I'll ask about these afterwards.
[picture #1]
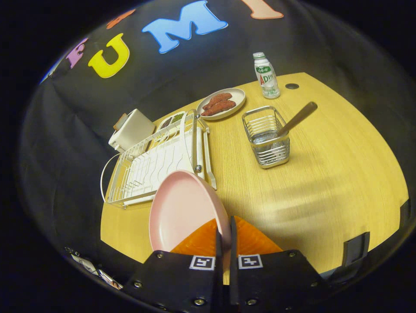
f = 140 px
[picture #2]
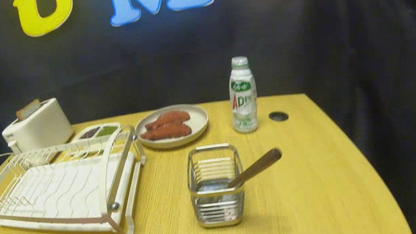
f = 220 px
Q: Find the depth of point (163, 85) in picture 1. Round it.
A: About 24 inches.
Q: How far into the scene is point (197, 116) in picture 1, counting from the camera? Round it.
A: Somewhere near 16 inches.
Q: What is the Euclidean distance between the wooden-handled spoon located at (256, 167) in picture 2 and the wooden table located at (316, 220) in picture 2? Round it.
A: They're about 6 inches apart.
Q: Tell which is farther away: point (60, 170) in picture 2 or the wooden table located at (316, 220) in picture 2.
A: My answer is point (60, 170) in picture 2.
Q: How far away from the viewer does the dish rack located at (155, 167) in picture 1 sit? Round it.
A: About 19 inches.
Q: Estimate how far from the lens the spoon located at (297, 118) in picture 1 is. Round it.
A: That's 6 inches.
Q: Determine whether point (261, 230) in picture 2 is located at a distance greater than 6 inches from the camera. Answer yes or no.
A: Yes
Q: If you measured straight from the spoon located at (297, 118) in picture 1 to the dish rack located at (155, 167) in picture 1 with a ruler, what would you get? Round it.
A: About 18 inches.
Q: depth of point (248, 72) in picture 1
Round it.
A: Depth: 21 inches.
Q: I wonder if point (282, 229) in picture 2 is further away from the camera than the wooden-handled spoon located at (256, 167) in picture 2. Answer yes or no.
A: Yes
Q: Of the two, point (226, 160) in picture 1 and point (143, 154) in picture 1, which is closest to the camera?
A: Point (226, 160) in picture 1 is closer to the camera.
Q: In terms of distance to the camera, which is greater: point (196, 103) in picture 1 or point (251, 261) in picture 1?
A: Point (196, 103) in picture 1 is more distant.
